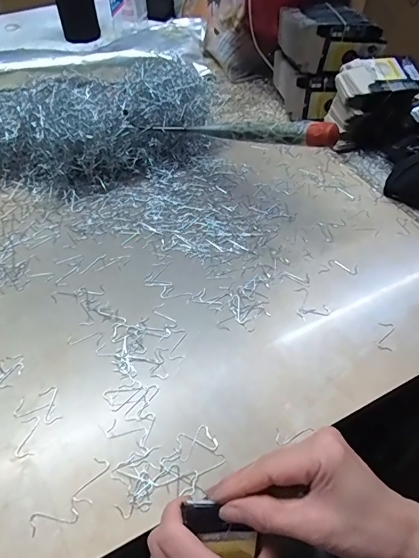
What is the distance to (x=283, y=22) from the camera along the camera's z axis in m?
0.650

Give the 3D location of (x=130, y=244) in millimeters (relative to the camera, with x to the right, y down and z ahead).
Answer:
(-99, -43, 505)

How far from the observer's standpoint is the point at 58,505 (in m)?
0.320

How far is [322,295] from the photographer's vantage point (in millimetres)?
452

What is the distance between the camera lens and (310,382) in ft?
1.268

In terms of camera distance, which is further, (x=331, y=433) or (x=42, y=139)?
(x=42, y=139)

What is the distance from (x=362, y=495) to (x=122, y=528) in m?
0.185

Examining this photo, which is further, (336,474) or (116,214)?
(116,214)

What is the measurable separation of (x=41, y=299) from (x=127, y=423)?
7.09 inches

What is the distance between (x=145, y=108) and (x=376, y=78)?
1.118ft

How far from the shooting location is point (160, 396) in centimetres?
37.8

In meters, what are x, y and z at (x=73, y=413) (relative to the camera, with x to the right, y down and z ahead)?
(-0.124, 0.123, 0.367)

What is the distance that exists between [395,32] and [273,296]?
643mm

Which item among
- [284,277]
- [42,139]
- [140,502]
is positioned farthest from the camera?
[42,139]

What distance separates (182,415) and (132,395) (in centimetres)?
5.1

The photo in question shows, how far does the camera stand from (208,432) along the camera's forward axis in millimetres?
357

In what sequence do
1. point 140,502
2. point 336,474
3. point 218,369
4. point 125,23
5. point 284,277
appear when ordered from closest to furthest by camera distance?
point 336,474 < point 140,502 < point 218,369 < point 284,277 < point 125,23

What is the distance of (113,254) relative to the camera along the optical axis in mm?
495

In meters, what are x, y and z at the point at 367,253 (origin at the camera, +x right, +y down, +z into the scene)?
(0.195, -0.032, 0.496)

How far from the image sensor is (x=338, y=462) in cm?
24.7

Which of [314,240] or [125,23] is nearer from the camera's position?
[314,240]

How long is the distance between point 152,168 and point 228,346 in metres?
0.308

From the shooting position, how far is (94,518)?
1.033 ft
